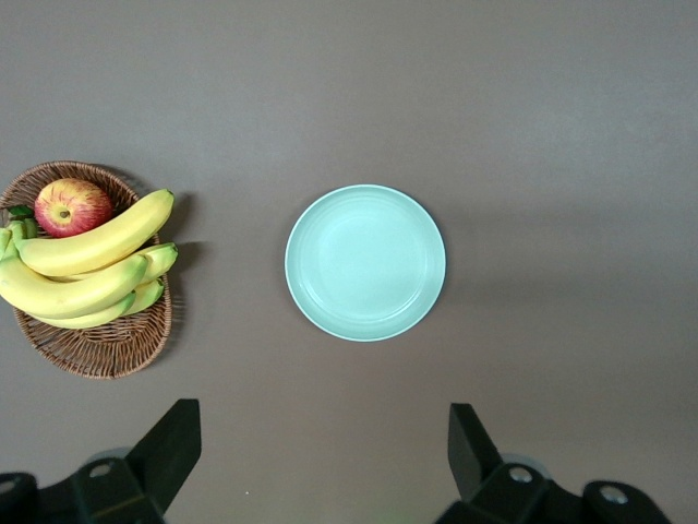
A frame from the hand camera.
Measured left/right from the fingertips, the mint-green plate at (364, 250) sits 25 mm right.
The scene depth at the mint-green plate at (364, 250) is 542 mm.
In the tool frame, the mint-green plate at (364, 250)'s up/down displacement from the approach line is 49 mm up.
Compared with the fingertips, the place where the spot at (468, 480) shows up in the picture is lower.
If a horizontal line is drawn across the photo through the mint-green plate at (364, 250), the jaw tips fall below it.
